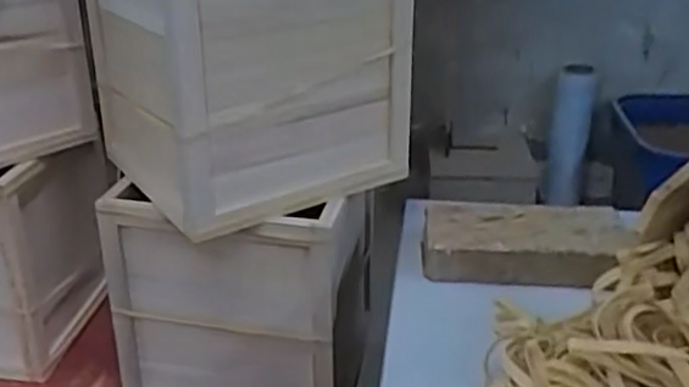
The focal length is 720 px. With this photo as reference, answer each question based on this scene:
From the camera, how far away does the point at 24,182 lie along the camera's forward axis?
3.011ft

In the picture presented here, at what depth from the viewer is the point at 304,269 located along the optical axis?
0.806 m

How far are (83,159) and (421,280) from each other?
0.532 m

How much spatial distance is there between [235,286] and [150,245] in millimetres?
112

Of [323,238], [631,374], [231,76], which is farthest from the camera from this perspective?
[323,238]

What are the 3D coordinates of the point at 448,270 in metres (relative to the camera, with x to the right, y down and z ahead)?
(0.109, 0.082, 0.795)

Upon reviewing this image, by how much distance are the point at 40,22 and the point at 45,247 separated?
301mm

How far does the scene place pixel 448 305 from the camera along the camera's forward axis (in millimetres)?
762

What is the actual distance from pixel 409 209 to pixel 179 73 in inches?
14.13

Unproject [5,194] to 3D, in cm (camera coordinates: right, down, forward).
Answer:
(-43.1, 0.2, 88.0)

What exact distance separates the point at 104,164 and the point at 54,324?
0.242 metres

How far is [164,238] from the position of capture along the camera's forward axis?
826 millimetres

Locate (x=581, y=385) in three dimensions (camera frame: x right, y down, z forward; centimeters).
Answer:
(18.3, 14.9, 59.8)

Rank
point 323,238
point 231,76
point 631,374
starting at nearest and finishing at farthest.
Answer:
point 631,374, point 231,76, point 323,238

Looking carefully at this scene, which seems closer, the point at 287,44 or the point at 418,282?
the point at 287,44

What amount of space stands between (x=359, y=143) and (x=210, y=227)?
0.668 feet

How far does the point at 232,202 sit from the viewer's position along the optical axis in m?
0.722

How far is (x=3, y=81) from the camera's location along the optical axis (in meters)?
0.847

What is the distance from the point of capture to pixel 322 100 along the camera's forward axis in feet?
2.569

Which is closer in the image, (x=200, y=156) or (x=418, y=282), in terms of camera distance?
(x=200, y=156)

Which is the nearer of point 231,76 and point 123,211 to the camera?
point 231,76

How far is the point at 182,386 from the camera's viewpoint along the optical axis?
0.921 metres

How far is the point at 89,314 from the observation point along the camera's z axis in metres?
1.009
